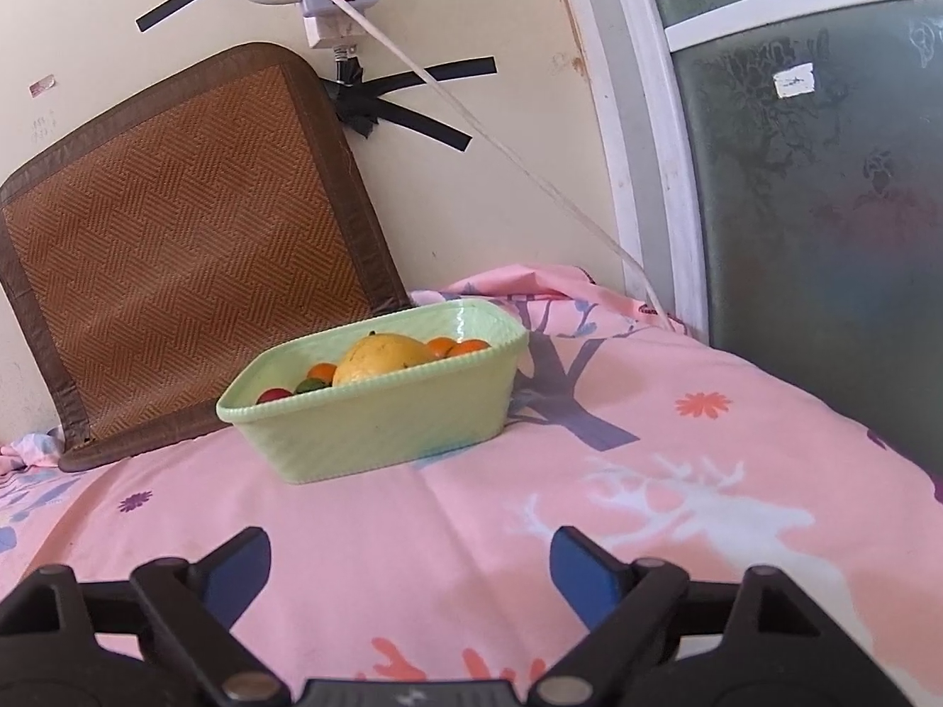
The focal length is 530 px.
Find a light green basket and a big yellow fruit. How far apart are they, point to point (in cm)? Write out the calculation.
Light green basket: pixel (378, 423), depth: about 26.8 cm
Big yellow fruit: pixel (381, 357), depth: about 27.1 cm
Gap across the image: about 3.4 cm
Depth gap = 27.1 - 26.8 = 0.3 cm
Total distance = sqrt(gap across the image^2 + depth gap^2) = sqrt(3.4^2 + 0.3^2) = 3.4 cm
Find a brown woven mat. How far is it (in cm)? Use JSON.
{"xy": [186, 253], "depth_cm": 45.9}
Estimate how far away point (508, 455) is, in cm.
26.3
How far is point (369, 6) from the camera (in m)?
0.373
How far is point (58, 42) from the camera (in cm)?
36.5
